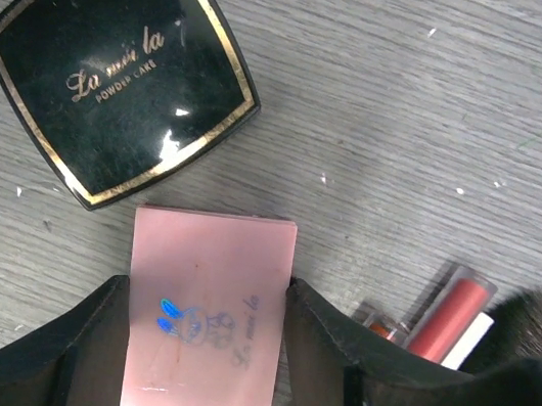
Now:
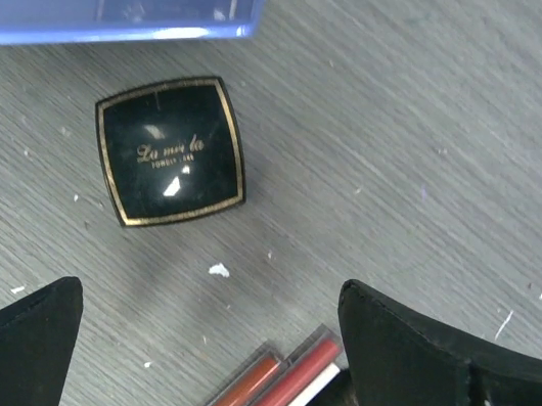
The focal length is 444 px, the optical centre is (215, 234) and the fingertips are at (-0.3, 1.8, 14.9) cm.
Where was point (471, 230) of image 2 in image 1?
out of view
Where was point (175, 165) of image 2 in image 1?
[131, 85]
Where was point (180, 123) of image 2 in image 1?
[116, 17]
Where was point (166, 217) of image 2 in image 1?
[147, 173]
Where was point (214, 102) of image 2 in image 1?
out of view
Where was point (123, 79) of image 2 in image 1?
out of view
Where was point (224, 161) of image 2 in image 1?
[205, 51]
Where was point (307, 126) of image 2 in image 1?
out of view
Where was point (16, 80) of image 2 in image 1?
out of view
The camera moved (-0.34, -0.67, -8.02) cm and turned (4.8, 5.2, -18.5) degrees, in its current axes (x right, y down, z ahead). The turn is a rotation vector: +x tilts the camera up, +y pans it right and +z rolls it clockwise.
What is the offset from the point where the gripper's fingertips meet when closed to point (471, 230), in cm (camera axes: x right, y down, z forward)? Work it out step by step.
Match in image 1: out of view, so can't triangulate
Depth ≈ 22.9 cm
Right of the camera ≈ 13.4 cm
Down from the camera ≈ -0.2 cm
Offset = (right, down, depth) - fingertips = (13.4, -0.2, 22.9) - (-0.3, 1.8, 14.9) = (13.7, -2.0, 8.0) cm
Between the fingers? no
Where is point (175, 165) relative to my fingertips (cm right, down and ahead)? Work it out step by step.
Match in image 1: (131, 85)
Lens distortion: small
Without the rotation = (131, 85) rotated by (-4.8, -5.2, 18.5) degrees = (138, 98)
Parallax in y = 98 - 165 = -67 px
Pixels from centre = 98 - 234 = -136 px
Depth = (focal length × move down - pixels from centre × move ahead) / parallax = (444 × (-0.67) - (-136) × (-8.02)) / (-67) = (-297.48 - 1090.72) / (-67) = -1388.2 / (-67) = 20.7 cm
Right of the camera = (x - centre x) × depth / focal length = (175 - 215) × 20.7 / 444 = -1.9 cm
Down from the camera = (y - centre y) × depth / focal length = (165 - 234) × 20.7 / 444 = -3.2 cm
Offset = (right, down, depth) - fingertips = (-1.9, -3.2, 20.7) - (-0.3, 1.8, 14.9) = (-1.6, -5.0, 5.8) cm
Between the fingers? no
